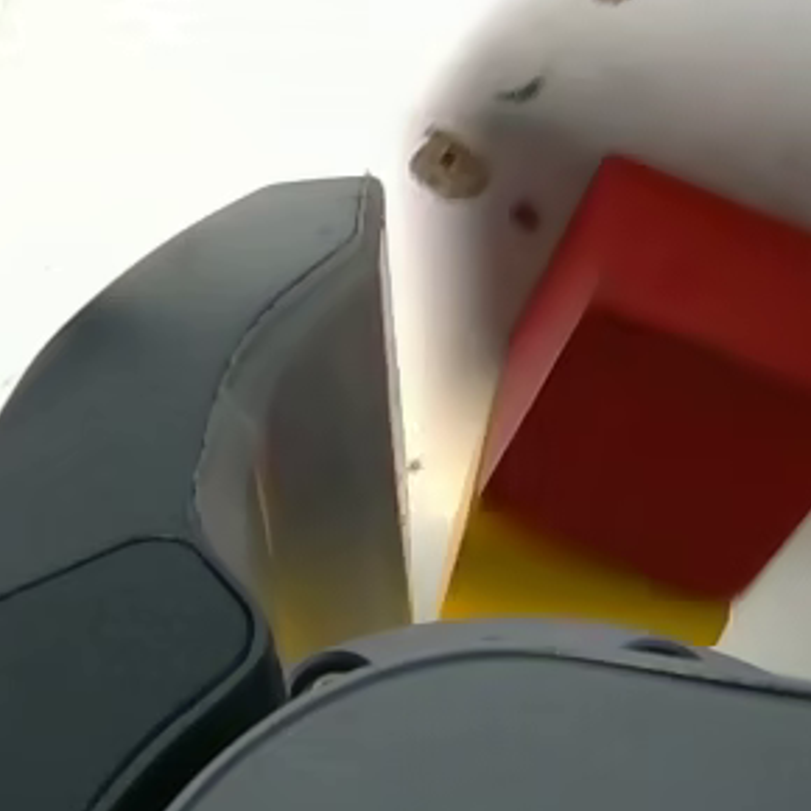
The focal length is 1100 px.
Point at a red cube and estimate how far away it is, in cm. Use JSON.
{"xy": [694, 384], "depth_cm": 13.5}
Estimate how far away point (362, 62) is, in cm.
16.5
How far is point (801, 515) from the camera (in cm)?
14.1
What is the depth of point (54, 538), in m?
0.077
